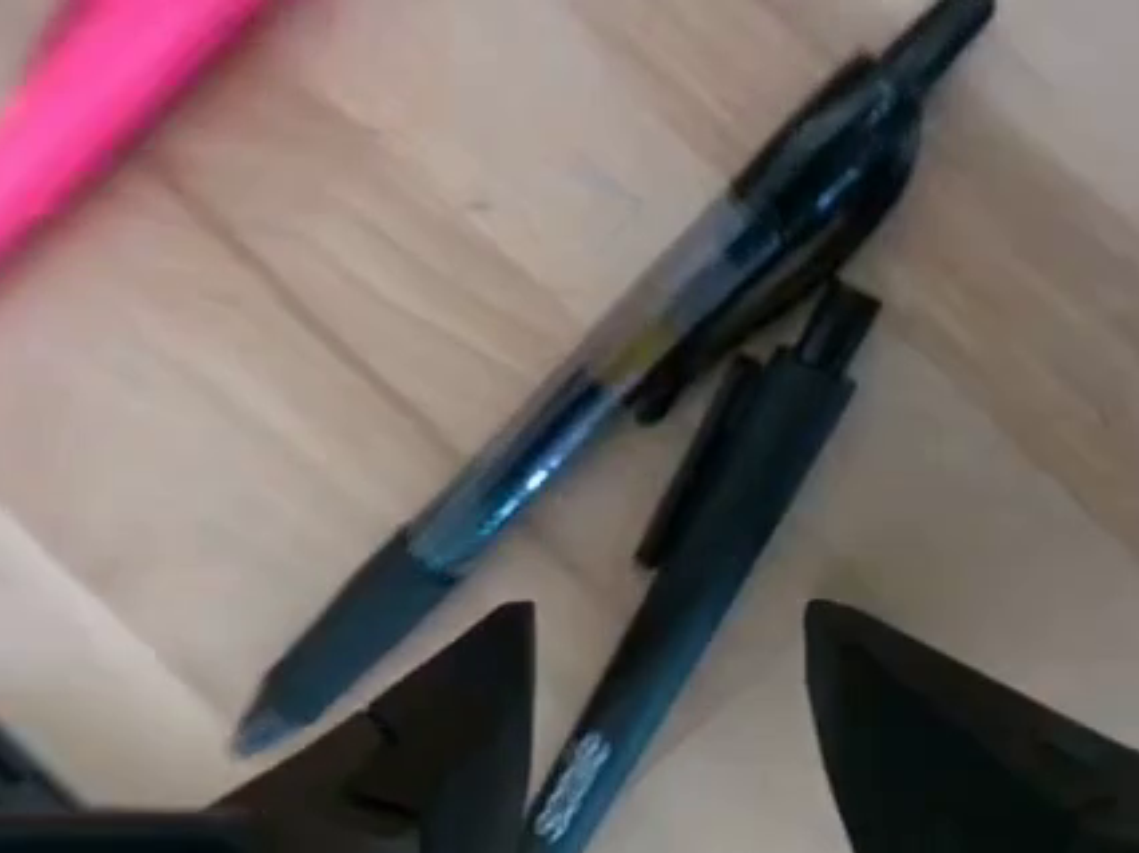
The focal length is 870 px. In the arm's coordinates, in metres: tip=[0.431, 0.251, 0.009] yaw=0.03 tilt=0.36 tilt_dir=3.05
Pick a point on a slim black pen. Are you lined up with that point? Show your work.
Slim black pen: at (669, 629)
Going straight down, the gripper lands at: (670, 632)
Error right in the picture ~ 0.001 m
Error up in the picture ~ 0.002 m
Picture right, in the arm's axes = (cos(yaw), sin(yaw)) = (cos(0.03), sin(0.03)) = (1.000, 0.030)
Picture up, in the arm's axes = (-sin(yaw), cos(yaw)) = (-0.030, 1.000)
Move = error right * picture right + error up * picture up = 0.001 * (1.000, 0.030) + 0.002 * (-0.030, 1.000) = (0.001, 0.002) m
New position = tip + move = (0.431, 0.251) + (0.001, 0.002) = (0.432, 0.253) m
Length of the move = sqrt(0.001**2 + 0.002**2) = 0.002 m
Lined up (within 0.02 m)? 0.002 < 0.02, so yes
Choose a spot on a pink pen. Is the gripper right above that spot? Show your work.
Pink pen: at (22, 132)
Going straight down, the gripper lands at: (670, 632)
Error right in the picture ~ -0.088 m
Error up in the picture ~ 0.060 m
Picture right, in the arm's axes = (cos(yaw), sin(yaw)) = (cos(0.03), sin(0.03)) = (1.000, 0.030)
Picture up, in the arm's axes = (-sin(yaw), cos(yaw)) = (-0.030, 1.000)
Move = error right * picture right + error up * picture up = -0.088 * (1.000, 0.030) + 0.060 * (-0.030, 1.000) = (-0.090, 0.057) m
New position = tip + move = (0.431, 0.251) + (-0.090, 0.057) = (0.341, 0.308) m
Length of the move = sqrt((-0.090)**2 + 0.057**2) = 0.107 m
Lined up (within 0.02 m)? 0.107 >= 0.02, so no
